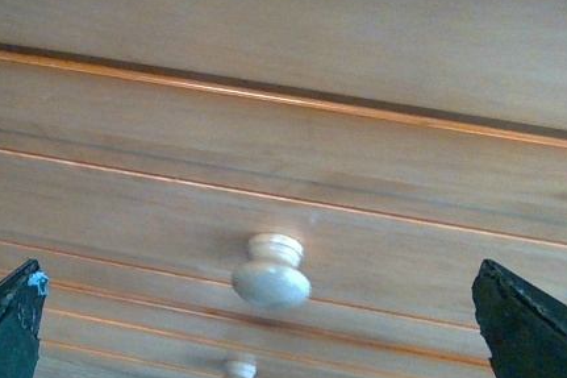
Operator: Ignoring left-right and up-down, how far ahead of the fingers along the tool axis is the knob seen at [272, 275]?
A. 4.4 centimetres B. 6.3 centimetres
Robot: A
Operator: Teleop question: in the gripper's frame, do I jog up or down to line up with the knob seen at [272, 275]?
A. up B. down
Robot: B
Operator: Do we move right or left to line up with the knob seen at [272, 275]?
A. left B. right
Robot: B
